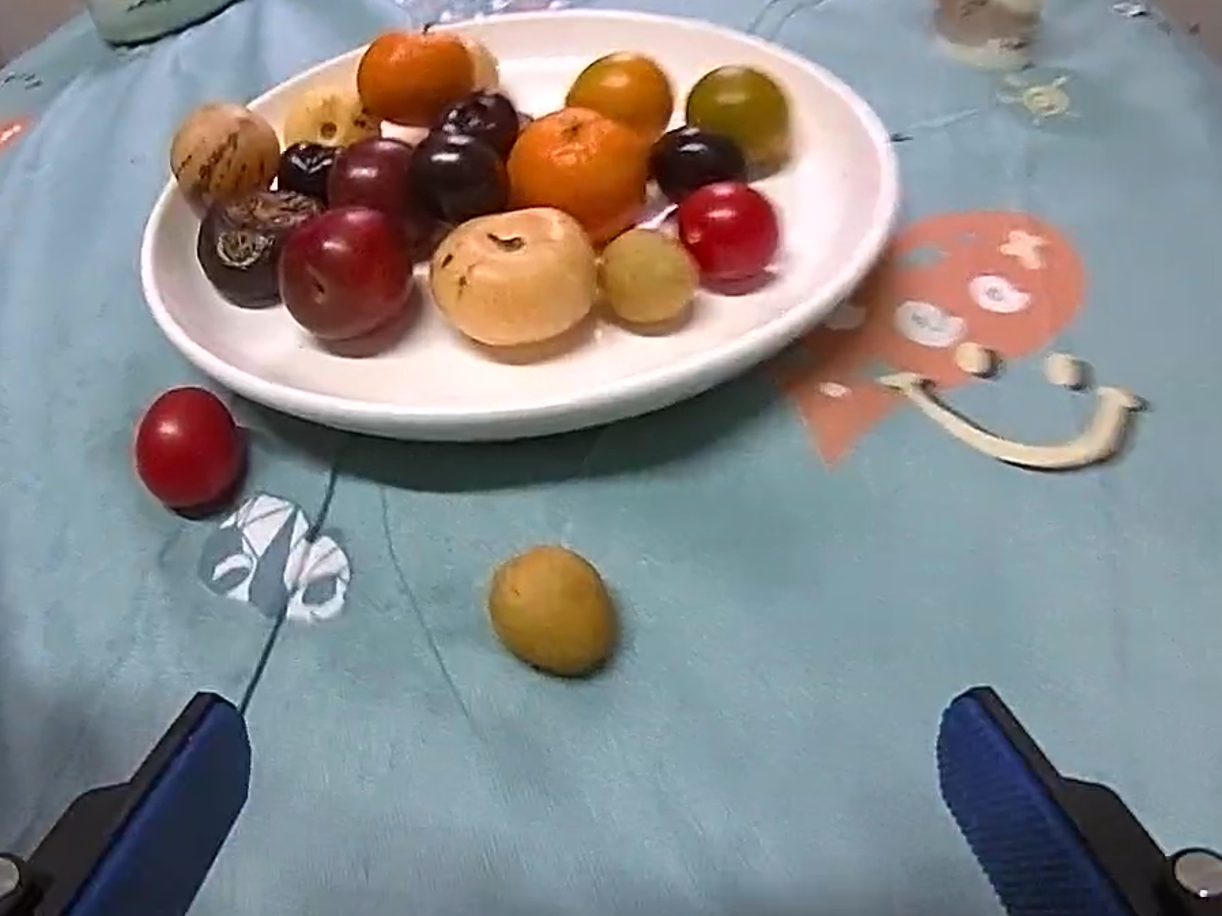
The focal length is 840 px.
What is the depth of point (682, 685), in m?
0.175
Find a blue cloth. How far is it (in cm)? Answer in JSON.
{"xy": [745, 796], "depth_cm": 15.7}
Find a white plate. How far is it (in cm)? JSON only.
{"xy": [828, 293], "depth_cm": 20.4}
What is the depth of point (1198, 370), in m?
0.218
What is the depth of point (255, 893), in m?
0.148
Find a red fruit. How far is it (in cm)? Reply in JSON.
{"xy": [187, 447], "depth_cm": 20.3}
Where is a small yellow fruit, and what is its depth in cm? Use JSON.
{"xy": [551, 607], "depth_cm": 16.9}
